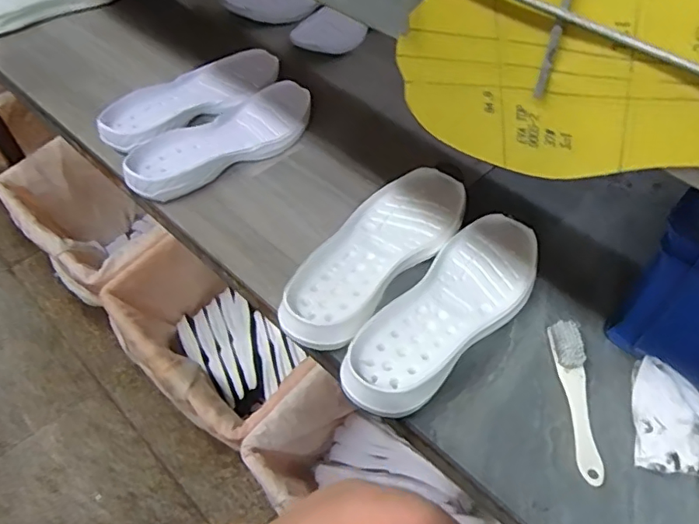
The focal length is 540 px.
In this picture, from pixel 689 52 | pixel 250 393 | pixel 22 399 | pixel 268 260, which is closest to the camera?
pixel 689 52

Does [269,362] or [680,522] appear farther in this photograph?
[269,362]

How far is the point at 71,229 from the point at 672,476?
1695 mm

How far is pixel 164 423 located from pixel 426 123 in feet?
4.949

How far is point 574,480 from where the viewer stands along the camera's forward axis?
0.461 m

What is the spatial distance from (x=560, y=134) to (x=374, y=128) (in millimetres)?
629

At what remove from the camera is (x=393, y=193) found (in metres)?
0.678

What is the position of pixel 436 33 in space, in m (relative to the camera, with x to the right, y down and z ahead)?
(0.037, -0.095, 0.226)

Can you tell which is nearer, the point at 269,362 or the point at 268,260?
the point at 268,260

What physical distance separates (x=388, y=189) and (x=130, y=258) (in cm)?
76.0

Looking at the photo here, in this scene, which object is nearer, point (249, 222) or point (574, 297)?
point (574, 297)

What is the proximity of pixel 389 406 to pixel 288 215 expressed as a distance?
324mm

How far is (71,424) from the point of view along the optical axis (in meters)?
1.580

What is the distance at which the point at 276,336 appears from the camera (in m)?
1.220

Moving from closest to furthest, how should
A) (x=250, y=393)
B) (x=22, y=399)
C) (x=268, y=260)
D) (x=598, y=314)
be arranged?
(x=598, y=314) → (x=268, y=260) → (x=250, y=393) → (x=22, y=399)

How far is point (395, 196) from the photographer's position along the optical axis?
67.9 cm

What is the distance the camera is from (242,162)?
74.1 cm

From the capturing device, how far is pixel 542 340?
1.840 feet

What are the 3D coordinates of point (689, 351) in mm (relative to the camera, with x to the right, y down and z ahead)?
(320, 84, 485)

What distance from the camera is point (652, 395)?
0.475m

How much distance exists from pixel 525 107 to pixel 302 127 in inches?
24.02

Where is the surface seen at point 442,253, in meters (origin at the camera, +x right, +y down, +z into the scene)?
(0.107, -0.010, 0.615)

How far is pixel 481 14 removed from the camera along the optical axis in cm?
20.6
